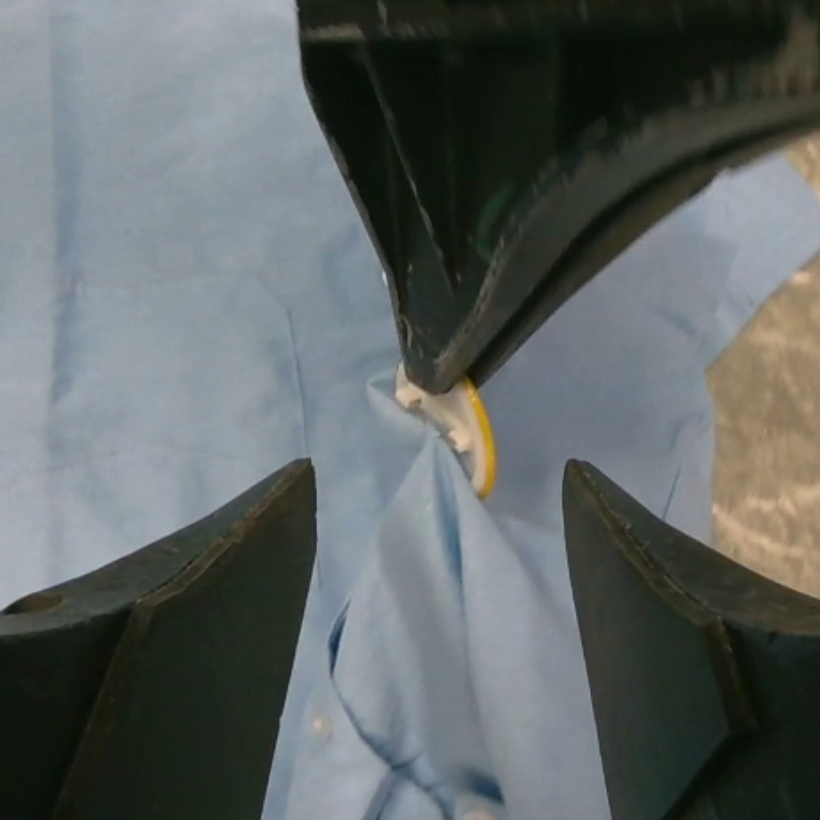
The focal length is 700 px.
[INFO] fingertip advance needed to reach the cloth at (x=134, y=305) (mm): 123
[INFO] the cloth at (x=134, y=305) left or right of hand: left
